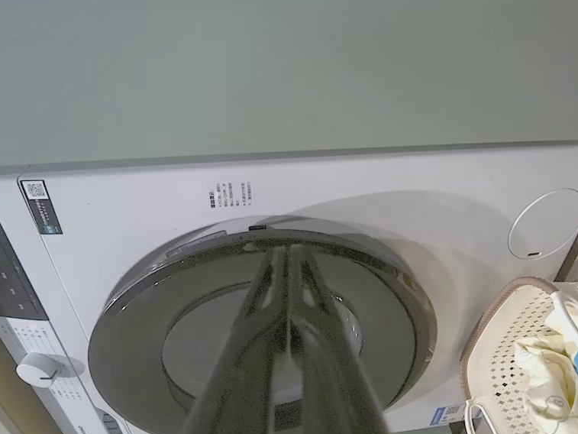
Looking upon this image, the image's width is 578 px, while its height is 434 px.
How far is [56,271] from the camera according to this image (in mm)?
437

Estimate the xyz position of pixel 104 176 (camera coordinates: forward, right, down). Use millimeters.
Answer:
(385, -192, -42)

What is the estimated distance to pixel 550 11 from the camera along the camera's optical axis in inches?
13.96

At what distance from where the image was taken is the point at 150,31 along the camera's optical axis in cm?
32.2

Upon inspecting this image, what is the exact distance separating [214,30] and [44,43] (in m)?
0.15

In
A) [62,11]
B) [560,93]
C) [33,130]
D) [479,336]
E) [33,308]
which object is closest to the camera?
[62,11]

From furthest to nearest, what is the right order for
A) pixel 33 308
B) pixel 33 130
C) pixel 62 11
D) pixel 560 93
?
pixel 33 308 > pixel 560 93 > pixel 33 130 > pixel 62 11

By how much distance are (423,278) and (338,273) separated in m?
0.15

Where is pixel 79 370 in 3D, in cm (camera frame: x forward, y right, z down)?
(53.3, -30.1, 22.1)

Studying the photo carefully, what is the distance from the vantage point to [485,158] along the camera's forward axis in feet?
1.42

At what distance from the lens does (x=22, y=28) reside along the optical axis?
30.7 centimetres

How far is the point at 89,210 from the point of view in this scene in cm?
40.3

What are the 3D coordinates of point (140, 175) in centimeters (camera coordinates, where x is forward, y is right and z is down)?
(38.9, -15.5, -4.3)

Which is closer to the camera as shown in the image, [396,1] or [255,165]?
[396,1]

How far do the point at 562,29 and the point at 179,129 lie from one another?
1.318 ft

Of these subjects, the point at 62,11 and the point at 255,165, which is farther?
the point at 255,165

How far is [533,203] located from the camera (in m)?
0.48

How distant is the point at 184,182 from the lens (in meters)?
0.40

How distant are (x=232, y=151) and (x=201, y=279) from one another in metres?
0.16

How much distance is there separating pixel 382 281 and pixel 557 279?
333 mm

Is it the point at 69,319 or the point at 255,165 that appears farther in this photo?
the point at 69,319

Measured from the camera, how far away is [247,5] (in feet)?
1.06

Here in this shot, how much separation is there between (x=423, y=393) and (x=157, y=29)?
70.4 centimetres
